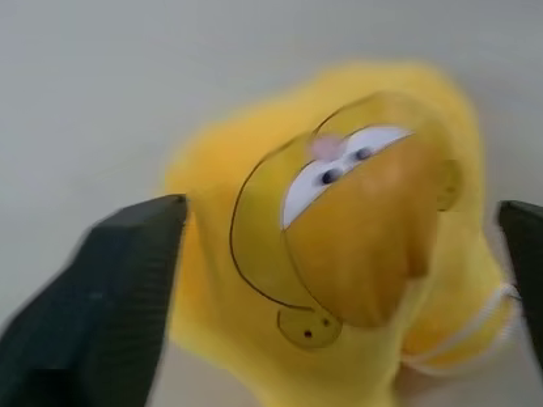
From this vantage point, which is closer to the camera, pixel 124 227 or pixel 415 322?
pixel 124 227

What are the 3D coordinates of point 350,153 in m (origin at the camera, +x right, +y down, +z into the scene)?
(0.017, -0.010, 0.108)

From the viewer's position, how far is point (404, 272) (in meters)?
0.103

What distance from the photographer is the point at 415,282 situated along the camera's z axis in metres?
0.105

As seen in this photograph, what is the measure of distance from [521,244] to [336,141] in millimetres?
42

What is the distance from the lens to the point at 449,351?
11.3cm

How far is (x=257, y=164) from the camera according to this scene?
0.112 m

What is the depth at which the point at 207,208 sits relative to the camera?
0.114 m

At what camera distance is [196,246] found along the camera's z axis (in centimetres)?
11.5

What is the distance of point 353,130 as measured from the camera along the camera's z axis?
111 mm

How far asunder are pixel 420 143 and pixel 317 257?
34mm

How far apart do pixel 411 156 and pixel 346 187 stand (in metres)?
0.017

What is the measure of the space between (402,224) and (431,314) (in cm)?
2.5

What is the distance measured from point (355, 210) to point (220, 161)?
3.3 centimetres

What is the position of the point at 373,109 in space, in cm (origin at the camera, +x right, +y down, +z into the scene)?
(2.3, -2.1, 11.5)

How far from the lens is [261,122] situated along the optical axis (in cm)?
12.1

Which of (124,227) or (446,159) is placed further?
(446,159)

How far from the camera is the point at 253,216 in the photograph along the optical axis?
10.8 centimetres

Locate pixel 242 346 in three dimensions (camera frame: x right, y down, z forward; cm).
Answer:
(-0.6, 3.0, 11.1)

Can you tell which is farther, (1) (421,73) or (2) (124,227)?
(1) (421,73)
